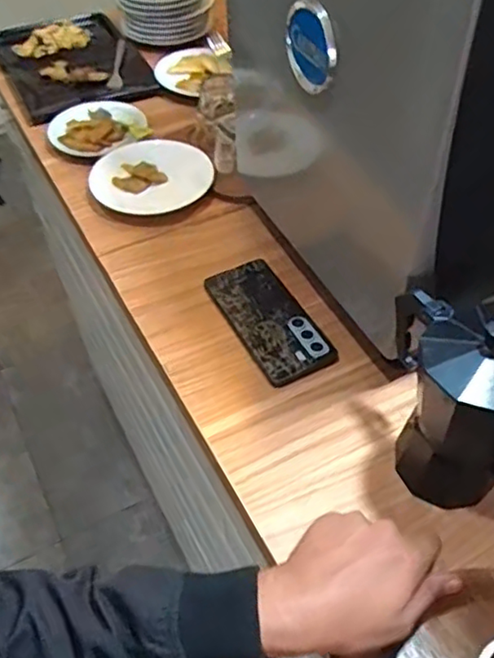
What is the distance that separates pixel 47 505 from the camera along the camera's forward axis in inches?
70.55

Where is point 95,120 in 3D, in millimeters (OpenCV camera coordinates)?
(-211, -291, 909)

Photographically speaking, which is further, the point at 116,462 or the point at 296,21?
the point at 116,462

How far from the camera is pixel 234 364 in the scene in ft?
2.127

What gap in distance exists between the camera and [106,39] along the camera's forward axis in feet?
3.732

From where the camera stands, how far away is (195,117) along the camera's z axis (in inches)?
36.90

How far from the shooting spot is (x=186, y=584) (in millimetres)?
425

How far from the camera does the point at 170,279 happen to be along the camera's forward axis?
73.8 centimetres

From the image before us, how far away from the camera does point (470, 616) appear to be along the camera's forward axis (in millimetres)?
475

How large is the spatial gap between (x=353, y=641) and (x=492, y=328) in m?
0.230

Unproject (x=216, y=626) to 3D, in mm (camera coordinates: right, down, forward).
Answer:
(-19, 190, 406)

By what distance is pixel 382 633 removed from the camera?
419mm

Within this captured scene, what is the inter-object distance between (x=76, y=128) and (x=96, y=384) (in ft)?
3.548

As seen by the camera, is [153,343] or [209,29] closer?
[153,343]

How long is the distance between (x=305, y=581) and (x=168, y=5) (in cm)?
97.4

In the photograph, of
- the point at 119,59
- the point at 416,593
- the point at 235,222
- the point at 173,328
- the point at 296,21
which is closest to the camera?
the point at 416,593

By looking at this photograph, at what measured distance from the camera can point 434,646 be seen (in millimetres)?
464

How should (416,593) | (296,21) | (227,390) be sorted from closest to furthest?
1. (416,593)
2. (296,21)
3. (227,390)

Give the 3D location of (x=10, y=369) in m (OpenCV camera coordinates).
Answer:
(-0.692, 0.120, 1.908)

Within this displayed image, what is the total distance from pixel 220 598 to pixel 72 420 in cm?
152.2

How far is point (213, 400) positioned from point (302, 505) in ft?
0.452

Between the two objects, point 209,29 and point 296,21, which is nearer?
point 296,21

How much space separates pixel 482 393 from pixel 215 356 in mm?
299
